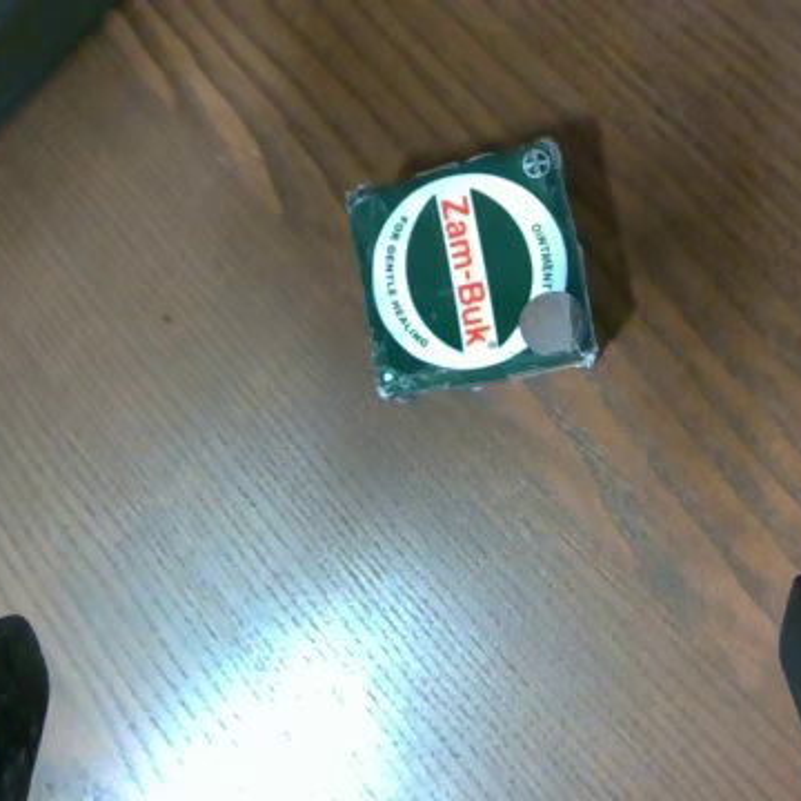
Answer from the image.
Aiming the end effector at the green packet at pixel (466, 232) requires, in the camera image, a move up.
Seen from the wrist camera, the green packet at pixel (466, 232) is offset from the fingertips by 0.020 metres right.
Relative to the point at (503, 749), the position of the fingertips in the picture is higher.
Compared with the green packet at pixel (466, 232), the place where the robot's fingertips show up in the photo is lower.
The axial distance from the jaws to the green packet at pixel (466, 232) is 0.135 metres.
